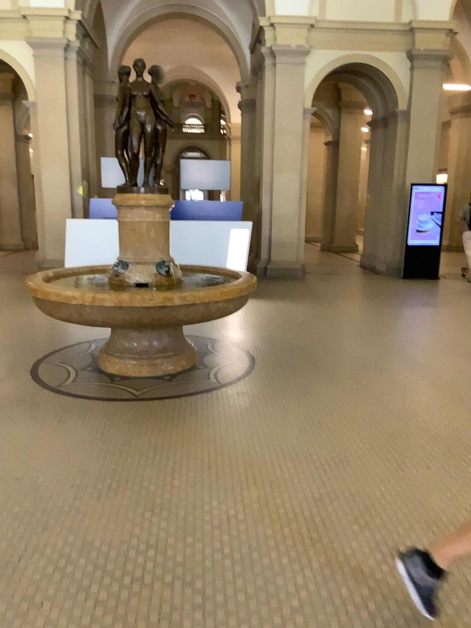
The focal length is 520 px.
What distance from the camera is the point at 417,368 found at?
4.66 meters

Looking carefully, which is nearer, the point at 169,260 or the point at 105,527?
the point at 105,527

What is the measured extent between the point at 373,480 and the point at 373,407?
41.7 inches

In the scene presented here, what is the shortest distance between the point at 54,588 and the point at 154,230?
2.98 m

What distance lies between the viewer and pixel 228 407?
377cm

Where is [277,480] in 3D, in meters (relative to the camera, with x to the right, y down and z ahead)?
(0.22, 0.89, 2.77)

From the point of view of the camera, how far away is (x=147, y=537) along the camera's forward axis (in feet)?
7.51

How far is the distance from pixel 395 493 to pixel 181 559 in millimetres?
1153

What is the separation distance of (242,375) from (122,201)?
175 centimetres

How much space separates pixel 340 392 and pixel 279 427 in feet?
2.70

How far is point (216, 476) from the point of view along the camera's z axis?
281 centimetres

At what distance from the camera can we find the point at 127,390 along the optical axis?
4.05 m

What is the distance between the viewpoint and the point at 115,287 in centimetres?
440

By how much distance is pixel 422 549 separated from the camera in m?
2.19

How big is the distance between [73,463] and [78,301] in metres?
1.38

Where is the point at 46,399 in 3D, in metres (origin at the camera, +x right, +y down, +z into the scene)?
(-1.40, 0.65, 3.86)

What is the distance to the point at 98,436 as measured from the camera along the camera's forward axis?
326cm

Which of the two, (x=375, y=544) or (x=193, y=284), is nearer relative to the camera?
(x=375, y=544)

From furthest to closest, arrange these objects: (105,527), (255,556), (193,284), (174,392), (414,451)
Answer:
(193,284) → (174,392) → (414,451) → (105,527) → (255,556)

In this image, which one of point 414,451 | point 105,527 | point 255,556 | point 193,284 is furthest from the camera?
point 193,284

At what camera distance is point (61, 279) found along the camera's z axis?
183 inches

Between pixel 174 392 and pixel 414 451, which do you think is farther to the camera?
pixel 174 392

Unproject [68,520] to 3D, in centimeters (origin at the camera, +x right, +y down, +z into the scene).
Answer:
(-77, 96, 241)
